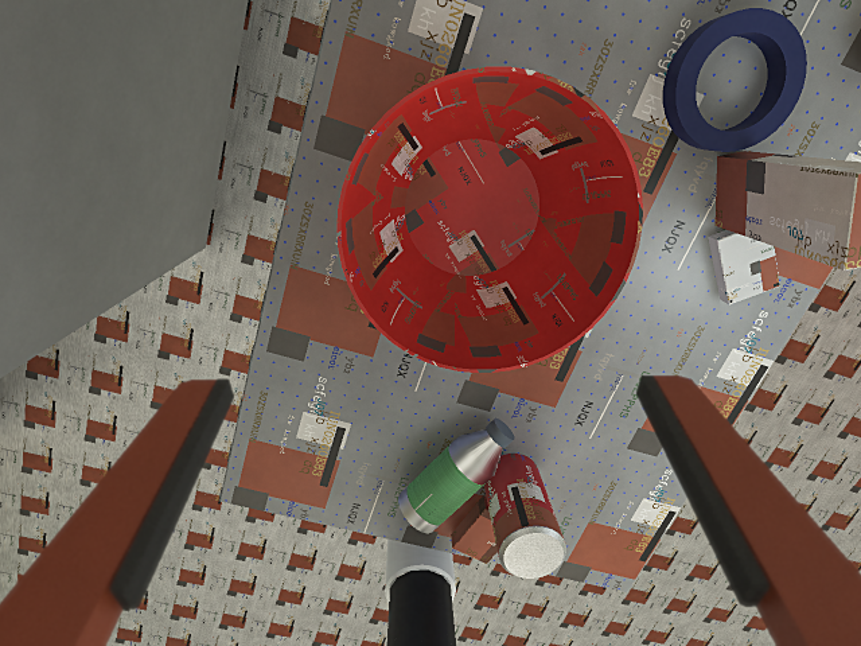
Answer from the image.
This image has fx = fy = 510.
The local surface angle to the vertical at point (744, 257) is 90 degrees.
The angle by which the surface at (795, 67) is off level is 0 degrees.
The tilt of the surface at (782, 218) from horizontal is 90 degrees.
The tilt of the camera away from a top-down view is 22 degrees.
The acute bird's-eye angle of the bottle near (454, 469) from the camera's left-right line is 49 degrees.
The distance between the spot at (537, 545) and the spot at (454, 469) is 11 cm.
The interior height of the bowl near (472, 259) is 11 cm.
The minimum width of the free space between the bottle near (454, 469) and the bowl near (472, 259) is 12 cm.
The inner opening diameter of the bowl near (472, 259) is 22 cm.
